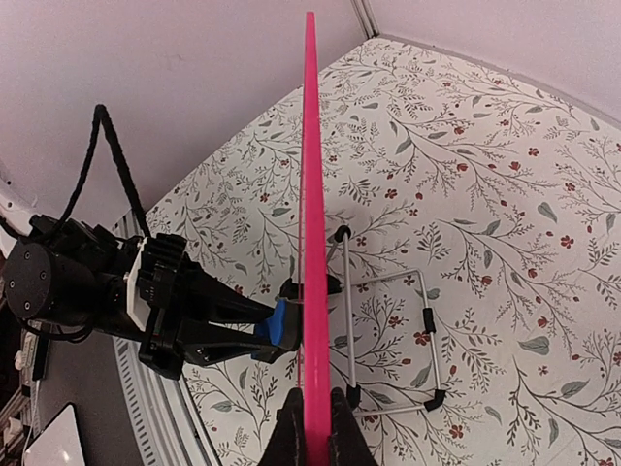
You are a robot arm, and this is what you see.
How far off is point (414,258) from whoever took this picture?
About 369 millimetres
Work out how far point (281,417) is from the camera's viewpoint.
About 75 millimetres
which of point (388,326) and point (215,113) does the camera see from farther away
Point (215,113)
